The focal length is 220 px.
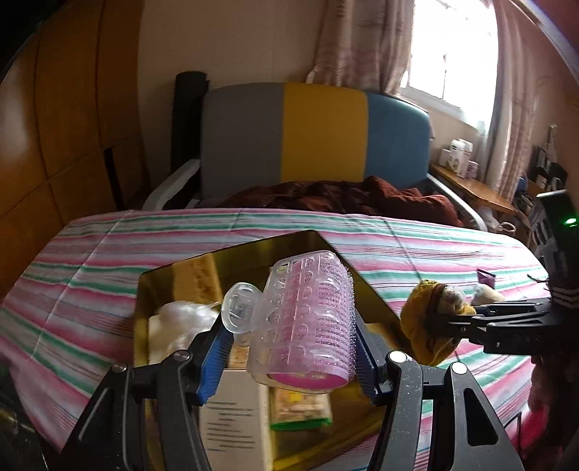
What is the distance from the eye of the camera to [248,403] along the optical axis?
138 millimetres

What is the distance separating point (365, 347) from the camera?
3.35 inches

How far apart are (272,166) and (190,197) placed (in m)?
0.436

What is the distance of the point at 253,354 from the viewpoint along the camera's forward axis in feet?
0.282

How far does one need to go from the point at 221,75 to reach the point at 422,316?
1.330 metres

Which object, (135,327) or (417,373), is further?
(135,327)

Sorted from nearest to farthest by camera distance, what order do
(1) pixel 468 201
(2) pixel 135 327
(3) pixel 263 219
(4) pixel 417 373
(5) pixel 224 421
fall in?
(4) pixel 417 373, (5) pixel 224 421, (2) pixel 135 327, (3) pixel 263 219, (1) pixel 468 201

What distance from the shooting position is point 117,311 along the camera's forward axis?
0.870 ft

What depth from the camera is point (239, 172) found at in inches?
37.25

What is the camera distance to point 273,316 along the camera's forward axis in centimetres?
9.3

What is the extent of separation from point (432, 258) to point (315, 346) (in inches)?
17.44

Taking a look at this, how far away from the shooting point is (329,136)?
0.872 meters

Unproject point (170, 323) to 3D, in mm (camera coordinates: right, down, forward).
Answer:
(-127, 75, 210)

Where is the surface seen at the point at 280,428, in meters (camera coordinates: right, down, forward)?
(-0.007, 0.161, 0.160)

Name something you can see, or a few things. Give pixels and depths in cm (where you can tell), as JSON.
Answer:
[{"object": "dark red blanket", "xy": [344, 196], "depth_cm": 83.7}, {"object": "open gold-lined box", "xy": [253, 246], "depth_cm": 32.6}, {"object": "clear plastic clip shell", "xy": [306, 319]}]

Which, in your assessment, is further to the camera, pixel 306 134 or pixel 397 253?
pixel 306 134

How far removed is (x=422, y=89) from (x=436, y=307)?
1576mm

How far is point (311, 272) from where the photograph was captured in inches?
4.16
